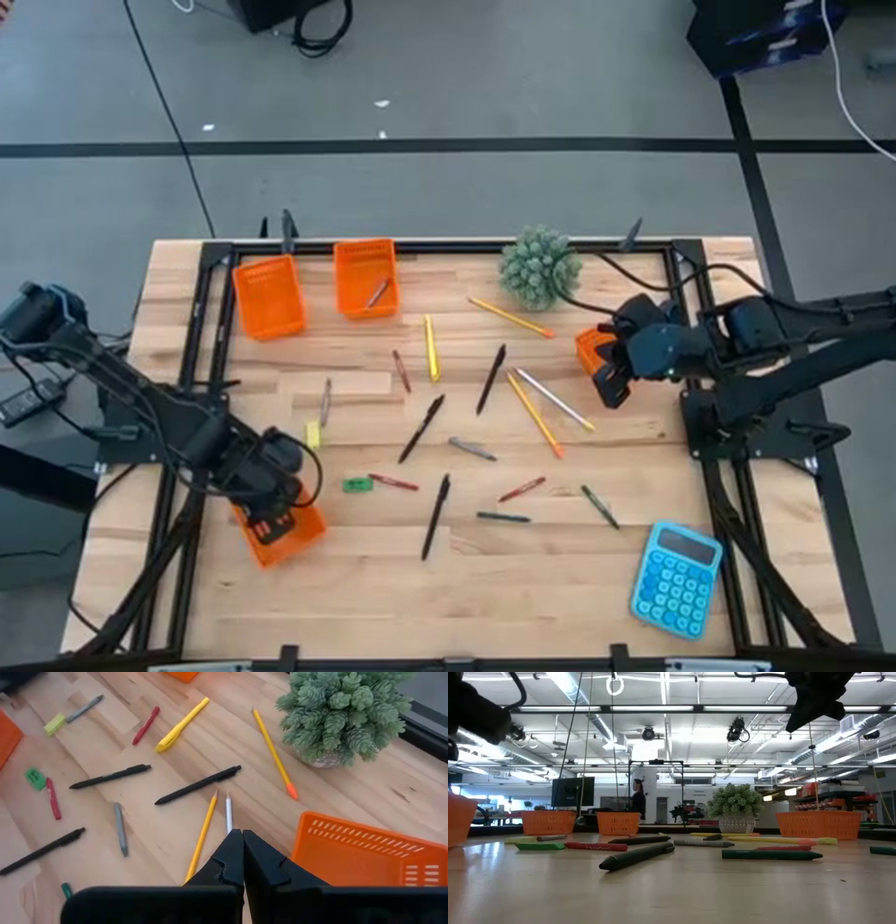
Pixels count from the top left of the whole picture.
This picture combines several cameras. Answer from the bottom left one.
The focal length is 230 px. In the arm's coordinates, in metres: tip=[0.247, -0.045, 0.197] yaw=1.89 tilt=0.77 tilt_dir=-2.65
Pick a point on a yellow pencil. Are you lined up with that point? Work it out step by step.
Yellow pencil: pixel (203, 835)
Spot straight below the gripper: (256, 873)
Offset right in the picture ≈ -0.071 m
Offset up in the picture ≈ 0.052 m
Picture right, in the arm's axes = (cos(yaw), sin(yaw)) = (cos(1.89), sin(1.89)) = (-0.314, 0.949)
Picture up, in the arm's axes = (-sin(yaw), cos(yaw)) = (-0.949, -0.314)
Move = offset right × picture right + offset up × picture up = -0.071 × (-0.314, 0.949) + 0.052 × (-0.949, -0.314) = (-0.027, -0.084) m
Goal = tip + move = (0.247, -0.045) + (-0.027, -0.084) = (0.220, -0.129) m
Length of the move = √((-0.027)² + (-0.084)²) = 0.088 m
Lined up (within 0.02 m)? 0.088 ≥ 0.02, so no
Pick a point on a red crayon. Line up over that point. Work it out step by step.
Red crayon: pixel (146, 725)
Spot straight below the gripper: (256, 873)
Offset right in the picture ≈ -0.182 m
Offset up in the picture ≈ 0.257 m
Picture right, in the arm's axes = (cos(yaw), sin(yaw)) = (cos(1.89), sin(1.89)) = (-0.314, 0.949)
Picture up, in the arm's axes = (-sin(yaw), cos(yaw)) = (-0.949, -0.314)
Move = offset right × picture right + offset up × picture up = -0.182 × (-0.314, 0.949) + 0.257 × (-0.949, -0.314) = (-0.187, -0.253) m
Goal = tip + move = (0.247, -0.045) + (-0.187, -0.253) = (0.060, -0.298) m
Length of the move = √((-0.187)² + (-0.253)²) = 0.315 m
Lined up before moving (within 0.02 m)? 0.315 ≥ 0.02, so no
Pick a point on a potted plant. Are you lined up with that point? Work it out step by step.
Potted plant: pixel (343, 710)
Spot straight below the gripper: (256, 873)
Offset right in the picture ≈ 0.106 m
Offset up in the picture ≈ 0.154 m
Picture right, in the arm's axes = (cos(yaw), sin(yaw)) = (cos(1.89), sin(1.89)) = (-0.314, 0.949)
Picture up, in the arm's axes = (-sin(yaw), cos(yaw)) = (-0.949, -0.314)
Move = offset right × picture right + offset up × picture up = 0.106 × (-0.314, 0.949) + 0.154 × (-0.949, -0.314) = (-0.179, 0.052) m
Goal = tip + move = (0.247, -0.045) + (-0.179, 0.052) = (0.068, 0.007) m
Length of the move = √((-0.179)² + 0.052²) = 0.186 m
Lined up (within 0.02 m)? 0.186 ≥ 0.02, so no
